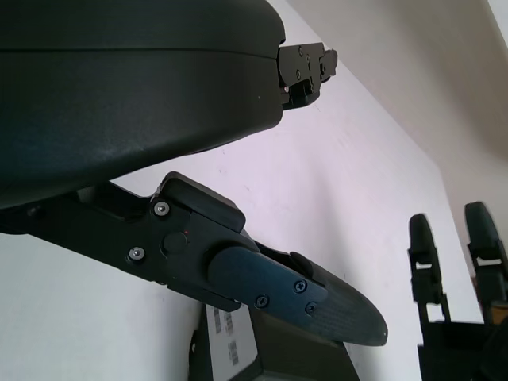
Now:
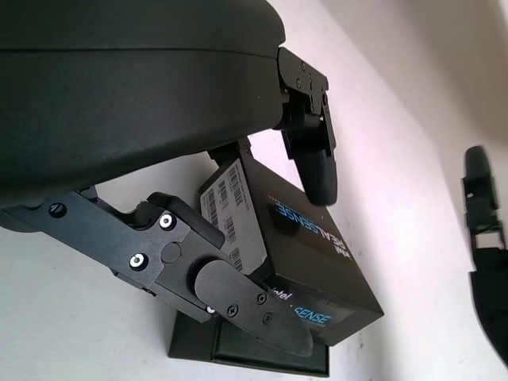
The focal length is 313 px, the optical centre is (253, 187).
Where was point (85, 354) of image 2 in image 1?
out of view
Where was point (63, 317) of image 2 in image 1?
out of view
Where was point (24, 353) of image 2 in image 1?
out of view
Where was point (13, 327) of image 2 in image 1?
out of view
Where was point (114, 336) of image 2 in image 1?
out of view
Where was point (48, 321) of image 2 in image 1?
out of view
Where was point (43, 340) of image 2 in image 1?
out of view
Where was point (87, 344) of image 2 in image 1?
out of view
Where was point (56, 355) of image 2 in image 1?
out of view
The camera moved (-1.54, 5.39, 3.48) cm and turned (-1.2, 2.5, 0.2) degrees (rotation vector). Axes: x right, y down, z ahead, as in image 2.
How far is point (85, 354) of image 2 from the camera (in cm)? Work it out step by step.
Same point in image 1: out of view, so can't triangulate
Depth: about 14.0 cm
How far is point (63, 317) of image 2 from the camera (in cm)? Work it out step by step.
Same point in image 1: out of view, so can't triangulate
Depth: about 13.9 cm
